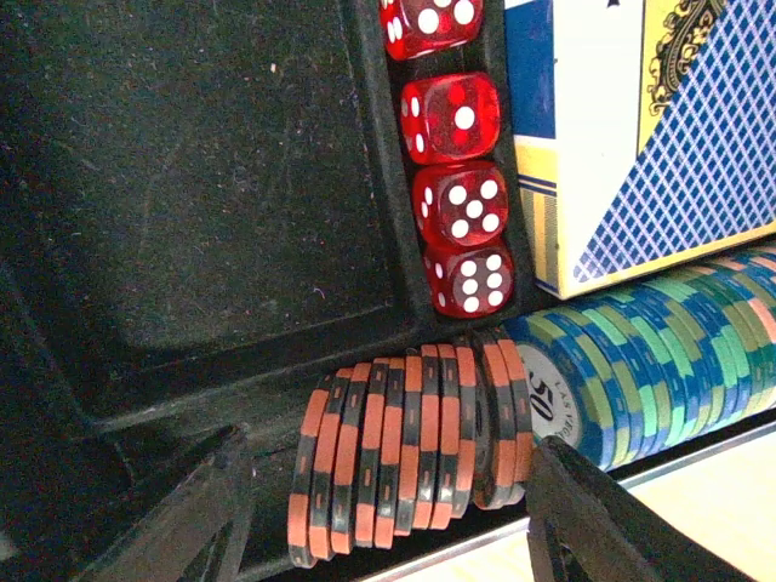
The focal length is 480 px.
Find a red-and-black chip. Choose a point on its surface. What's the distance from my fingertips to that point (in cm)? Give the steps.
Where the fingertips would meet: pixel (394, 450), depth ≈ 9.6 cm
Red-and-black chip: pixel (394, 393), depth ≈ 9.3 cm
Forward = object depth − fingertip depth = 9.3 − 9.6 = -0.3 cm
Right of the fingertips ≈ 0.0 cm
Down from the fingertips ≈ -1.2 cm
Straight-line distance = √(forward² + right² + down²) = √((-0.3)² + 0.0² + (-1.2)²) = 1.2 cm
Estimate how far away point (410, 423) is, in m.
0.089
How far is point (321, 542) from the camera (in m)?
0.088
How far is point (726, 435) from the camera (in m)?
0.124
